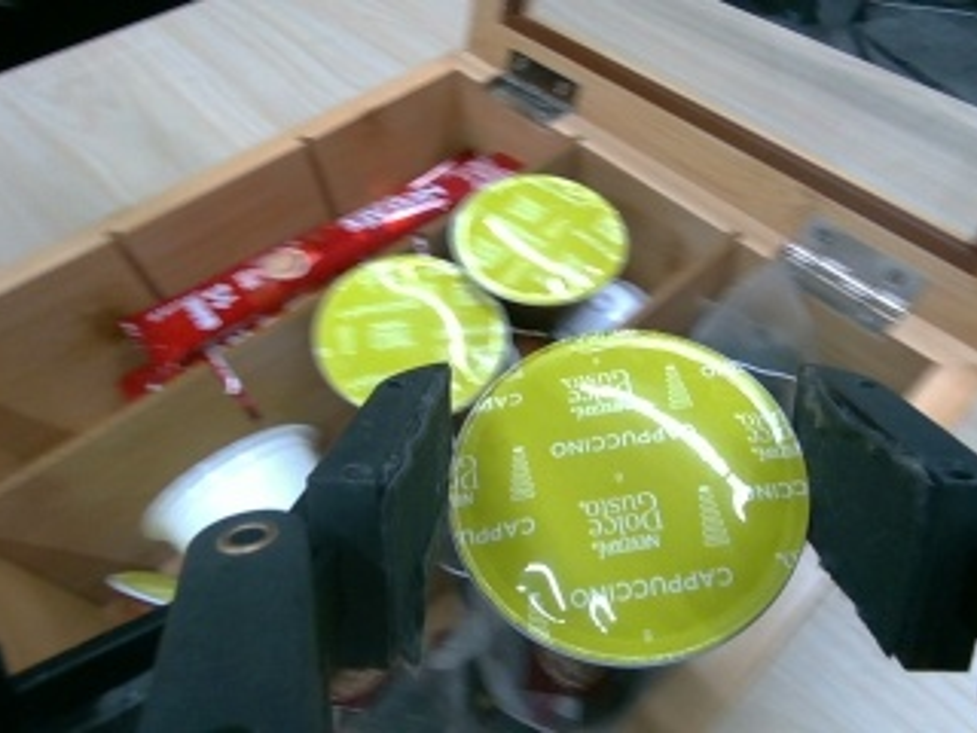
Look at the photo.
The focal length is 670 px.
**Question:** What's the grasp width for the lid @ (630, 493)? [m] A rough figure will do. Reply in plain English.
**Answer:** Somewhere near 0.04 m.

